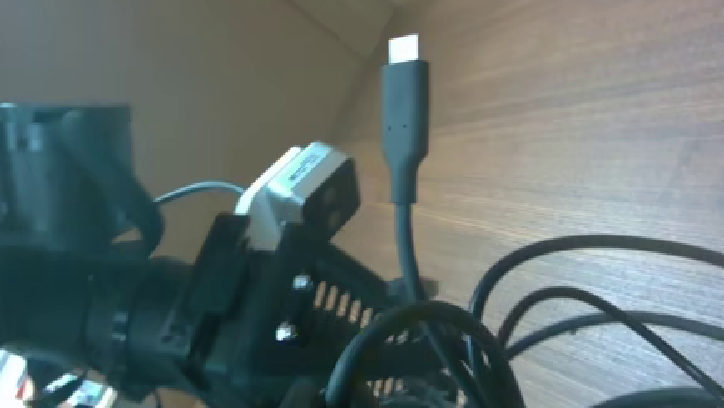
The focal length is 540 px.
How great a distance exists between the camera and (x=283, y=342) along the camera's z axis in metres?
0.192

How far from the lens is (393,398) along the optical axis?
0.745ft

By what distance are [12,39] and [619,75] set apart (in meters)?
0.775

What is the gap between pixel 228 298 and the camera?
0.198 m

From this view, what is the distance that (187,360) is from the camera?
19.5cm

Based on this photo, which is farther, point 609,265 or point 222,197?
point 222,197

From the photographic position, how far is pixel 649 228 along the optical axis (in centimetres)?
37.3

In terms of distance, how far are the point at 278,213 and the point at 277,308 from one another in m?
0.066

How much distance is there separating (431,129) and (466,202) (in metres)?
0.154

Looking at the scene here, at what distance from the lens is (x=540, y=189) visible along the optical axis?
474mm

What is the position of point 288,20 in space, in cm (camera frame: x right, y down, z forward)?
(-12.1, -30.3, 88.8)

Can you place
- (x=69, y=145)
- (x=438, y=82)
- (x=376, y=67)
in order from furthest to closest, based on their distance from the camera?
1. (x=376, y=67)
2. (x=438, y=82)
3. (x=69, y=145)

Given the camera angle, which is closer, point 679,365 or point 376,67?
point 679,365

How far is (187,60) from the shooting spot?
83.0cm

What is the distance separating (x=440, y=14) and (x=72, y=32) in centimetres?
54.1

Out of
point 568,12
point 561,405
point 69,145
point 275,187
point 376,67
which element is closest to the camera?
point 69,145

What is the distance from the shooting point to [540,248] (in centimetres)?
43.3

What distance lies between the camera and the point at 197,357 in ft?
0.642

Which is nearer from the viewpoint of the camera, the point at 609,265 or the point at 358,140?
the point at 609,265

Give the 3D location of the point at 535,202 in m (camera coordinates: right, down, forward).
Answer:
(0.148, -0.001, 0.470)

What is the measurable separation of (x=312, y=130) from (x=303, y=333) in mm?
739

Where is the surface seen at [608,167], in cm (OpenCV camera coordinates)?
(19.0, -2.8, 42.6)

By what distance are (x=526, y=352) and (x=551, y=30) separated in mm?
338
